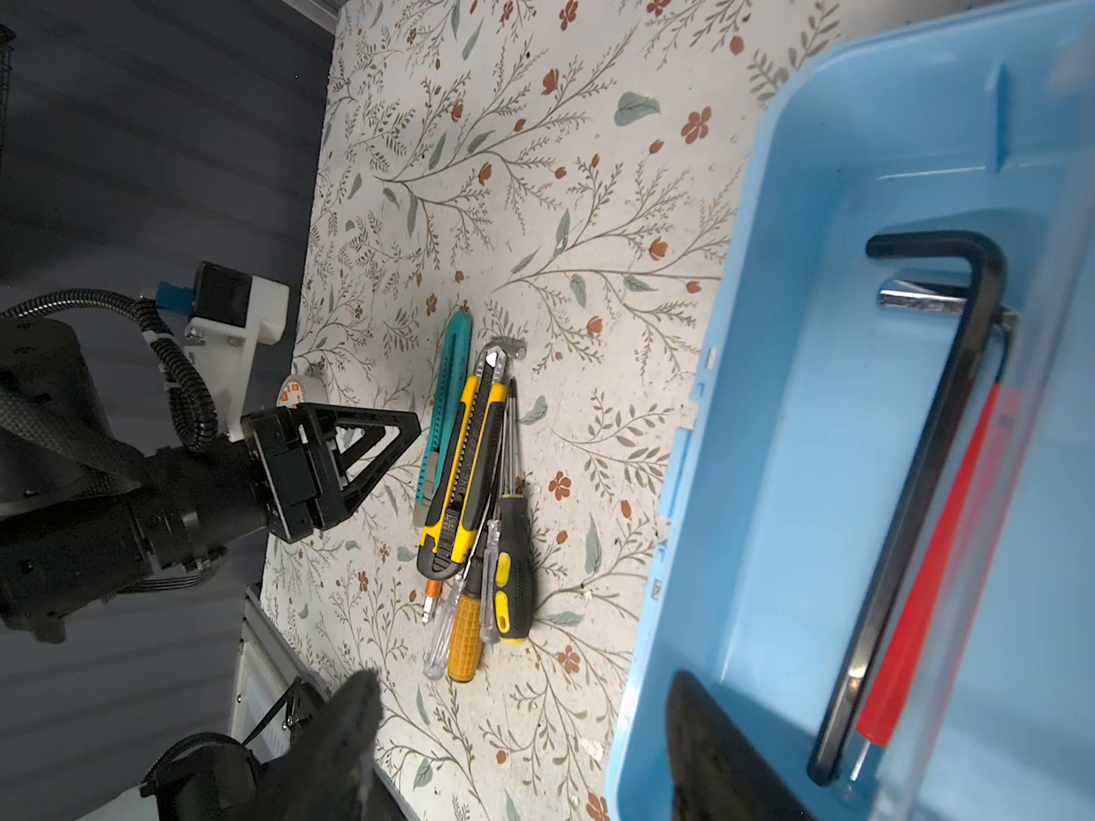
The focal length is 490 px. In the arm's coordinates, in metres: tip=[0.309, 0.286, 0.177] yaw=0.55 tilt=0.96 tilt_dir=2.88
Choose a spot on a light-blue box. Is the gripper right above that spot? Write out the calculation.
Light-blue box: pixel (754, 376)
Spot straight below the gripper: (779, 593)
Error right in the picture ~ 0.010 m (as if seen from straight overhead; perspective puts the point's pixel left of the landing spot)
Error up in the picture ~ 0.082 m
Picture right, in the arm's axes = (cos(yaw), sin(yaw)) = (cos(0.55), sin(0.55)) = (0.853, 0.523)
Picture up, in the arm's axes = (-sin(yaw), cos(yaw)) = (-0.523, 0.853)
Move = error right * picture right + error up * picture up = 0.010 * (0.853, 0.523) + 0.082 * (-0.523, 0.853) = (-0.034, 0.075) m
New position = tip + move = (0.309, 0.286) + (-0.034, 0.075) = (0.275, 0.361) m
Distance to move = sqrt((-0.034)**2 + 0.075**2) = 0.082 m
Lined up (within 0.02 m)? 0.082 >= 0.02, so no
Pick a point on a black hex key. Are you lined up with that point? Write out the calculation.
Black hex key: pixel (925, 464)
Spot straight below the gripper: (779, 593)
Error right in the picture ~ 0.056 m
Error up in the picture ~ 0.048 m
Picture right, in the arm's axes = (cos(yaw), sin(yaw)) = (cos(0.55), sin(0.55)) = (0.853, 0.523)
Picture up, in the arm's axes = (-sin(yaw), cos(yaw)) = (-0.523, 0.853)
Move = error right * picture right + error up * picture up = 0.056 * (0.853, 0.523) + 0.048 * (-0.523, 0.853) = (0.023, 0.070) m
New position = tip + move = (0.309, 0.286) + (0.023, 0.070) = (0.332, 0.356) m
Distance to move = sqrt(0.023**2 + 0.070**2) = 0.074 m
Lined up (within 0.02 m)? 0.074 >= 0.02, so no
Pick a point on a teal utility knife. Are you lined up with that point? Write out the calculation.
Teal utility knife: pixel (447, 390)
Spot straight below the gripper: (779, 593)
Error right in the picture ~ -0.222 m
Error up in the picture ~ 0.120 m
Picture right, in the arm's axes = (cos(yaw), sin(yaw)) = (cos(0.55), sin(0.55)) = (0.853, 0.523)
Picture up, in the arm's axes = (-sin(yaw), cos(yaw)) = (-0.523, 0.853)
Move = error right * picture right + error up * picture up = -0.222 * (0.853, 0.523) + 0.120 * (-0.523, 0.853) = (-0.252, -0.014) m
New position = tip + move = (0.309, 0.286) + (-0.252, -0.014) = (0.057, 0.272) m
Distance to move = sqrt((-0.252)**2 + (-0.014)**2) = 0.252 m
Lined up (within 0.02 m)? 0.252 >= 0.02, so no
